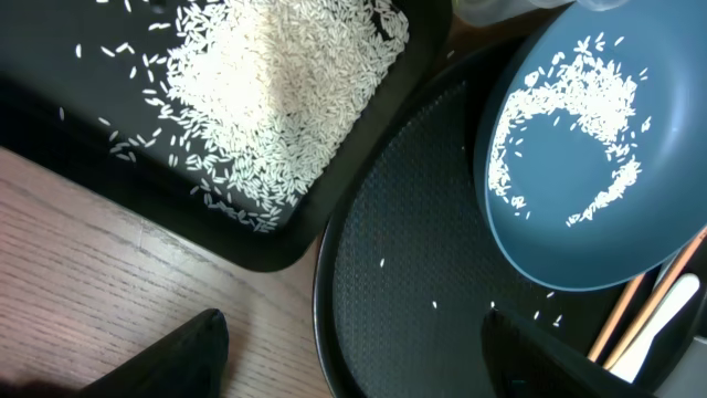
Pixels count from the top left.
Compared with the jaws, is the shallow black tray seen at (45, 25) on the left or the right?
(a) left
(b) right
a
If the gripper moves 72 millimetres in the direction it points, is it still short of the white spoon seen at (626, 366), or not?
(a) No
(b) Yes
b
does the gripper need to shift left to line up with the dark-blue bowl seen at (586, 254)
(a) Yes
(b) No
b
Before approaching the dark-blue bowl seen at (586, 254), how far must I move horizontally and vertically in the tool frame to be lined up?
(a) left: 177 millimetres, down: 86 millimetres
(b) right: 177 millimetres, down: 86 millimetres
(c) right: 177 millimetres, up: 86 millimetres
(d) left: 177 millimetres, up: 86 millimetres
b
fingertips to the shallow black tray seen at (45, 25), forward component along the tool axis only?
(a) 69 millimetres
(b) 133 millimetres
b
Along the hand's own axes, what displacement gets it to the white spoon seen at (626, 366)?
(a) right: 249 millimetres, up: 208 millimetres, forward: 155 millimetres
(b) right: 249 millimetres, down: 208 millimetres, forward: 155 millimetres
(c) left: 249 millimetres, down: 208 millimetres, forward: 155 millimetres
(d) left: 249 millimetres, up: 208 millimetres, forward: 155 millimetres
b
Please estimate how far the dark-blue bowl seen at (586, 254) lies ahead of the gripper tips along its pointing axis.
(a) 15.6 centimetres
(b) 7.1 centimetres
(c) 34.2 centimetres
a
